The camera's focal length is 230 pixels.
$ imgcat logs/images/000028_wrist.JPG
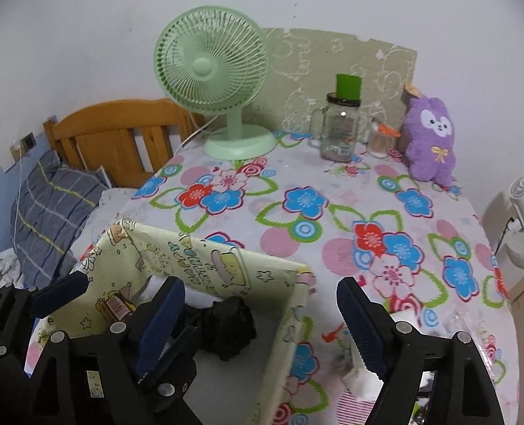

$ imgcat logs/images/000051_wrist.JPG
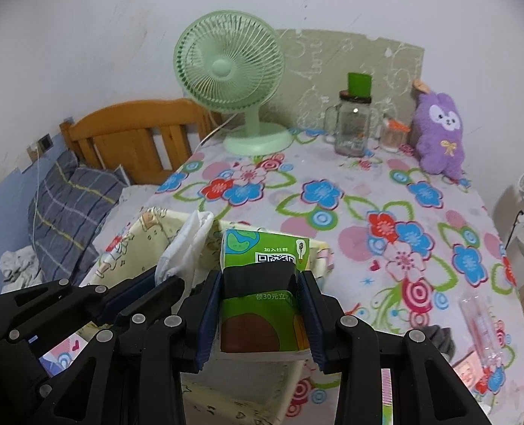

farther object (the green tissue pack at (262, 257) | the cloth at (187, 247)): The cloth.
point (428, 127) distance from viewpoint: 15.9in.
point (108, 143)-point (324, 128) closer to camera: Point (324, 128).
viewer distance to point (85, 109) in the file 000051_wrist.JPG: 29.9in.
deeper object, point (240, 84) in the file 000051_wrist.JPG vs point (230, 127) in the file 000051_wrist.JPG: Point (230, 127) in the file 000051_wrist.JPG.
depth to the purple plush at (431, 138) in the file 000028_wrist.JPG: 15.3in.
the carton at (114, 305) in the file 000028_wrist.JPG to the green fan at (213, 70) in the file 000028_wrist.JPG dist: 14.2in.
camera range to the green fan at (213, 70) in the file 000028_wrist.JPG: 12.8in.
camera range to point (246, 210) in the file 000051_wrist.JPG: 14.8in.
